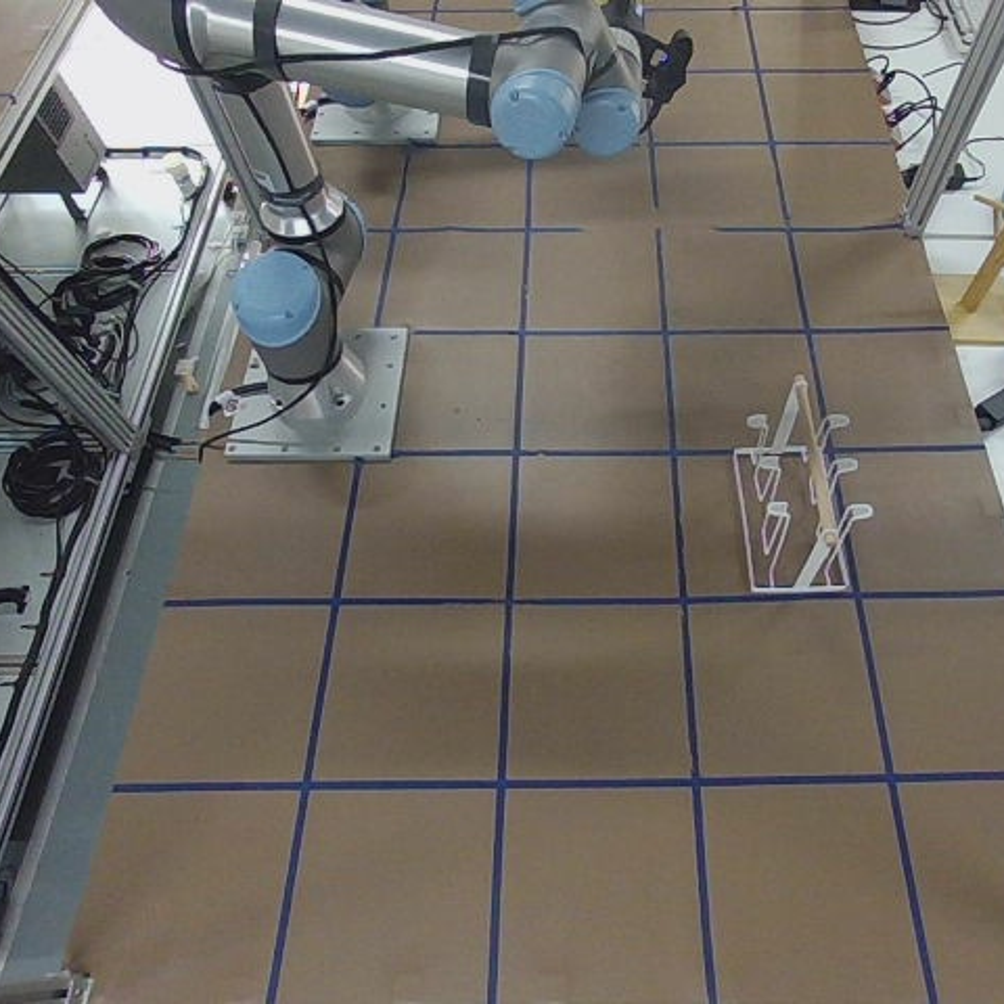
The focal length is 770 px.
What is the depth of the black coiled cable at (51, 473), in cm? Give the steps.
Actual size: about 21.6 cm
Edge pixels: (31, 513), (71, 433)
Size in the image = sqrt((71 - 31)^2 + (513 - 433)^2) = 89 px
Distance = focal length * actual size / size in the image = 770 * 21.6 / 89 = 186.9 cm
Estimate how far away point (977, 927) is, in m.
0.867
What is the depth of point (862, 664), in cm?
101.4
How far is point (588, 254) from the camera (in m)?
1.390
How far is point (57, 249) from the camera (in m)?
2.306
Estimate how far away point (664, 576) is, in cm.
107.9
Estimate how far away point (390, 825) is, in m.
0.923
